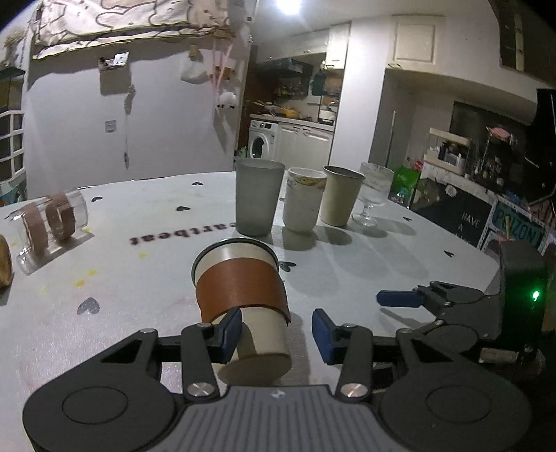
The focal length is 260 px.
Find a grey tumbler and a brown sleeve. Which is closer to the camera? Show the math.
Grey tumbler: pixel (259, 178), depth ~ 35.5 cm
Brown sleeve: pixel (242, 281), depth ~ 16.8 cm
Compare the depths: 16.8 < 35.5
Closer to the camera: brown sleeve
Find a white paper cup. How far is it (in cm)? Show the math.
Pixel: (305, 187)
Edge pixels: (285, 198), (321, 202)
Size in the image = sqrt((321 - 285)**2 + (202 - 198)**2) = 36 px
Real size ~ 5.8 cm
Distance from the camera = focal length * real size / size in the image = 260 * 5.8 / 36 = 41.9 cm
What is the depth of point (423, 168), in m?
1.537
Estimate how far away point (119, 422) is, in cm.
4.2
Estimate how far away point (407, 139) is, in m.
1.911
